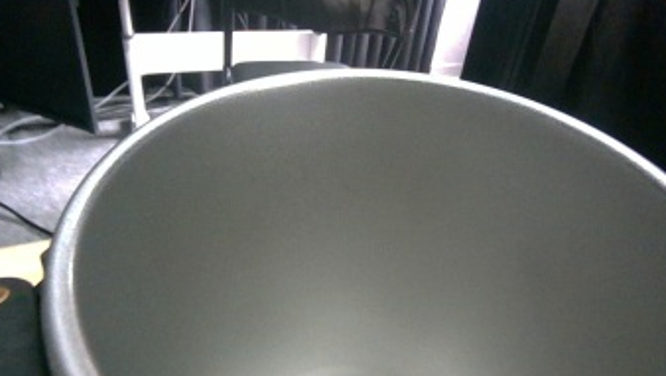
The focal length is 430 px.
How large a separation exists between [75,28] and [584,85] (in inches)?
62.69

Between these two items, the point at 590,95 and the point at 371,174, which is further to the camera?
the point at 590,95

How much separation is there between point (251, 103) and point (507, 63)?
4.563ft

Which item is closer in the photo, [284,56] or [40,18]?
[40,18]

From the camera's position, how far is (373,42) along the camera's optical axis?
7.193ft

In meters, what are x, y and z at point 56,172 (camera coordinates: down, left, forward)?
(-0.055, 0.967, 1.465)

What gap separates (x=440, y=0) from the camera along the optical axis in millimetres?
2209

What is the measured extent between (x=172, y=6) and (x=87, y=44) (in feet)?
1.281

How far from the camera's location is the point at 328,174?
93 millimetres

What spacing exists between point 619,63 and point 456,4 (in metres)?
1.320

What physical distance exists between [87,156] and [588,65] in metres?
1.749

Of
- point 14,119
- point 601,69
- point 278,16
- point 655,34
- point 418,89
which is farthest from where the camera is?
point 14,119

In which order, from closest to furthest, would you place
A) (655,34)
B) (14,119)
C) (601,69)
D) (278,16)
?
(278,16)
(655,34)
(601,69)
(14,119)

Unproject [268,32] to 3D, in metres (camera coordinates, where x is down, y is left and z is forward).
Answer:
(-0.625, 0.258, 1.697)

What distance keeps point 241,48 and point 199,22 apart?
0.332 m

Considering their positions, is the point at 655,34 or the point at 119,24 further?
the point at 119,24

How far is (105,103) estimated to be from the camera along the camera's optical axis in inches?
72.42

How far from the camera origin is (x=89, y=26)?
171.5 centimetres

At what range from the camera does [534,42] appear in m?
1.314

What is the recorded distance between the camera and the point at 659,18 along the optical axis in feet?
3.729

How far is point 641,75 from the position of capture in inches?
47.07

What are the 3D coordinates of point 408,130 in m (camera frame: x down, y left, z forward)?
(-0.012, -0.015, 0.088)

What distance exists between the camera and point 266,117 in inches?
3.25
